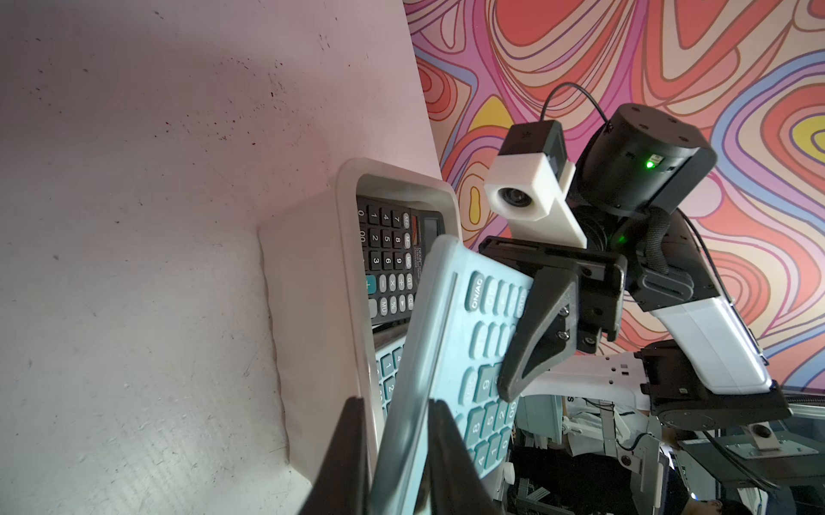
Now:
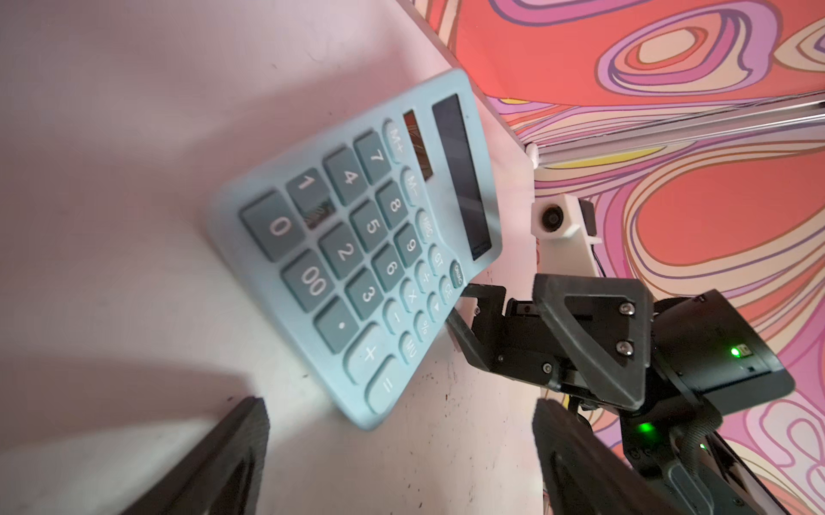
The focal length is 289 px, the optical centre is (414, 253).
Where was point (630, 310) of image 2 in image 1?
moved
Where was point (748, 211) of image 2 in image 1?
out of view
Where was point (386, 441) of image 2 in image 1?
[194, 72]
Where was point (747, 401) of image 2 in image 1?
moved
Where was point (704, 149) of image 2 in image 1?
out of view
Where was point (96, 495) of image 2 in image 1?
out of view
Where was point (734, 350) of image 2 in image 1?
moved
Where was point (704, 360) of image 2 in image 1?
moved
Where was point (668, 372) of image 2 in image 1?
moved
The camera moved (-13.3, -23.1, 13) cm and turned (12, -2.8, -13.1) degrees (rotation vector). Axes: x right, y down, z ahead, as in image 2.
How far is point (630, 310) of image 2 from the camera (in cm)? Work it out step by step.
Match in image 1: it moved, so can't triangulate
Depth ~ 16.7 cm
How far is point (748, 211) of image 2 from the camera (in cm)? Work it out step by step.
Match in image 1: out of view, so can't triangulate
Depth ~ 47.8 cm
